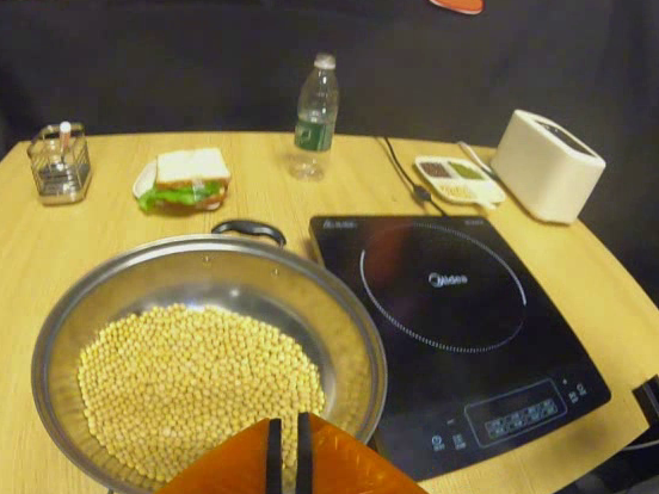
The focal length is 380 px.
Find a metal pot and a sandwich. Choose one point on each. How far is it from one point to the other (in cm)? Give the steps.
Metal pot: at (245, 276), depth: about 30.4 cm
Sandwich: at (191, 180), depth: about 42.8 cm
Difference across the image: about 13.1 cm
Depth difference = 42.8 - 30.4 = 12.4 cm
Total distance = sqrt(difference across the image^2 + depth difference^2) = sqrt(13.1^2 + 12.4^2) = 18.0 cm
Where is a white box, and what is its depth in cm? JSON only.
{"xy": [547, 166], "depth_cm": 43.2}
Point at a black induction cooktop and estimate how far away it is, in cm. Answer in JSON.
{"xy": [494, 375], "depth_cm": 24.0}
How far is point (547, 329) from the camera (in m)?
0.274
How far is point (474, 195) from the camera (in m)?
0.487
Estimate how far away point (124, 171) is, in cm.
51.7
